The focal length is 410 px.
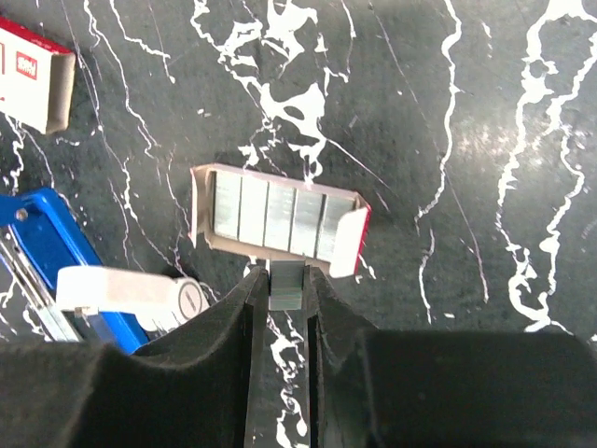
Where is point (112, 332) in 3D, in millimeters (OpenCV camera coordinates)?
(-115, 67, 251)

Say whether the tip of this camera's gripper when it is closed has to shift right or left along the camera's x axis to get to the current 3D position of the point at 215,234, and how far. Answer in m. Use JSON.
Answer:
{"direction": "left", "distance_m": 0.036}

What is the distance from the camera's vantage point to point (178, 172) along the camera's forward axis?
199 millimetres

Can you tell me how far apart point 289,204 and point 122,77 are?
9.5 centimetres

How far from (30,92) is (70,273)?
83 millimetres

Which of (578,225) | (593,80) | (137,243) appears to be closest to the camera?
(593,80)

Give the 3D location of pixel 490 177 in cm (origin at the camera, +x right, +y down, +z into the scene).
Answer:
(8.1, -1.9, 16.9)

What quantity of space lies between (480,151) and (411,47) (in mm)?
51

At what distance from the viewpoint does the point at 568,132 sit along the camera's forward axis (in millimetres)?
155

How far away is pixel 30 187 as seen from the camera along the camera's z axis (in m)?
0.22

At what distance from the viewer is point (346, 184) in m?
0.18

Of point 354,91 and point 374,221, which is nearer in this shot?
point 354,91

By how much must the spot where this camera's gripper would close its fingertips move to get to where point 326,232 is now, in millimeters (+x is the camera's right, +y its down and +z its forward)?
(19, -15, 41)

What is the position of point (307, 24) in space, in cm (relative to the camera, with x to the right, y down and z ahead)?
(0.4, -7.8, 15.8)

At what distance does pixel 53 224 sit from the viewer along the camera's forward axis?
22.0 centimetres

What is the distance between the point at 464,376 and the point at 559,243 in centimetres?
17.6

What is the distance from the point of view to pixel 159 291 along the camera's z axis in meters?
0.20

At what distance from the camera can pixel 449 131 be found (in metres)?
0.16

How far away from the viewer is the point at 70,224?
0.737 ft

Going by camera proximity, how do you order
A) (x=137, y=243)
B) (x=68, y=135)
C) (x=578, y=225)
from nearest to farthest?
(x=578, y=225)
(x=68, y=135)
(x=137, y=243)

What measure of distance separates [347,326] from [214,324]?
1.17 inches

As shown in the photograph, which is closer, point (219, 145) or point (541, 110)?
point (541, 110)

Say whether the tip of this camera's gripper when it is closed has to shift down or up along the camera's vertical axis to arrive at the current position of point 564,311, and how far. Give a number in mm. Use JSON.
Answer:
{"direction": "down", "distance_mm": 23}

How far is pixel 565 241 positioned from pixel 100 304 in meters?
0.20

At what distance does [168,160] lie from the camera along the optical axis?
0.648 ft

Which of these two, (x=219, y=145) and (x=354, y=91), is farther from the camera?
(x=219, y=145)

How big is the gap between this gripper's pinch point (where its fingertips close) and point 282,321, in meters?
0.09
